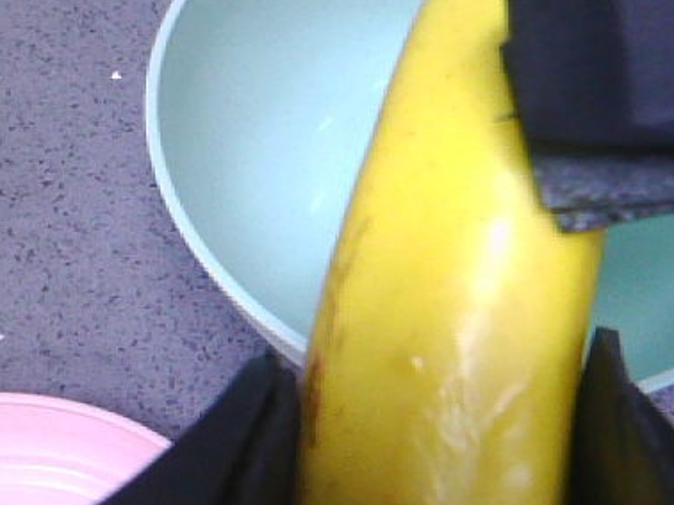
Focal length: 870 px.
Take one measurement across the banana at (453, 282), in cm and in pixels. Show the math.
Actual size ~ 3.5 cm
Endpoints: (329, 271), (592, 295)
Apparent size = sqrt((592 - 329)**2 + (295 - 271)**2) = 264 px
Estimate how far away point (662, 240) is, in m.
0.294
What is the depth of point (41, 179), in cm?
33.6
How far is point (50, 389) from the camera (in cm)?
29.4
